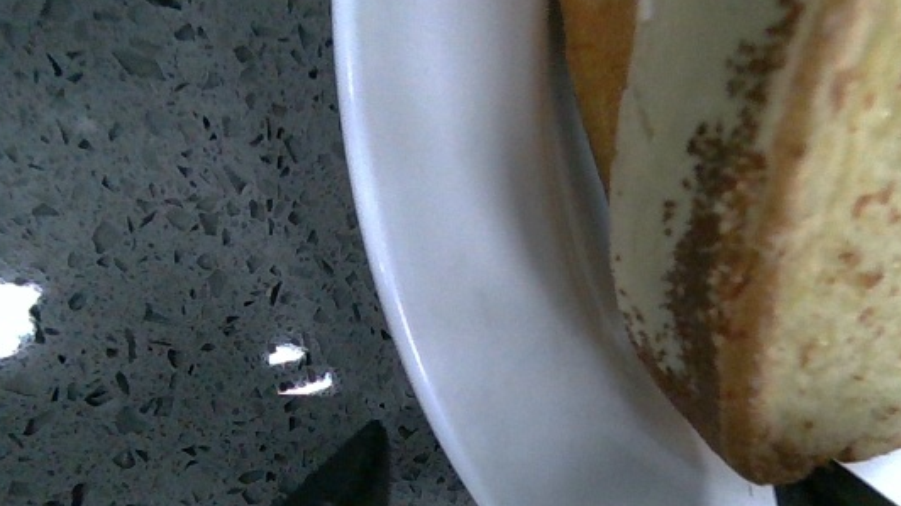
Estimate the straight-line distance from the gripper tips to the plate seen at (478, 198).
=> Something like 4.6 cm.
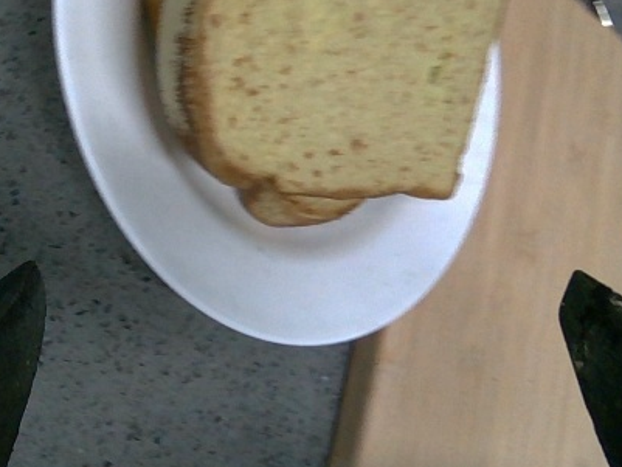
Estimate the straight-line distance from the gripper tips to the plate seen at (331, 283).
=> Something like 11.8 cm.
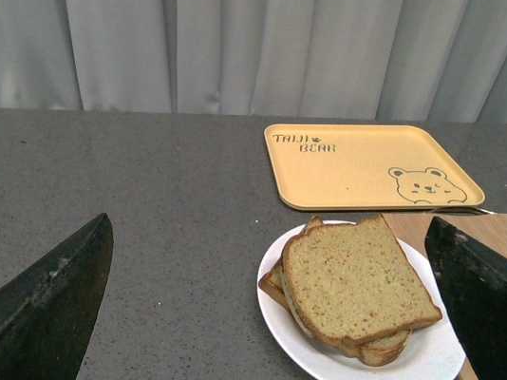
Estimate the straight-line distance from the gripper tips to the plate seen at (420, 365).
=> Something like 31.7 cm.
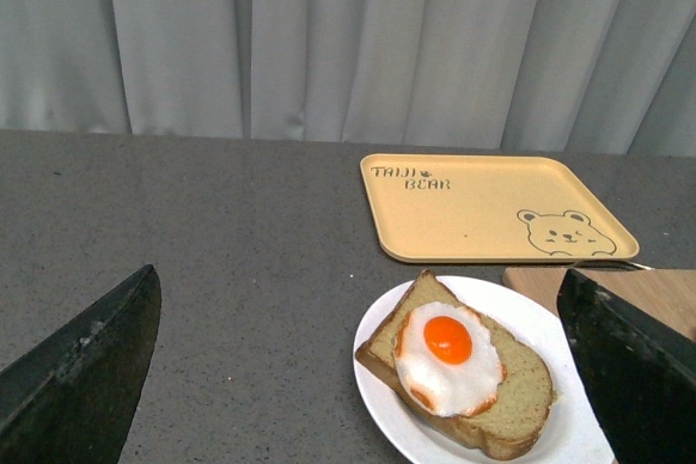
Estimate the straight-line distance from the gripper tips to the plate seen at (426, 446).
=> Something like 28.3 cm.
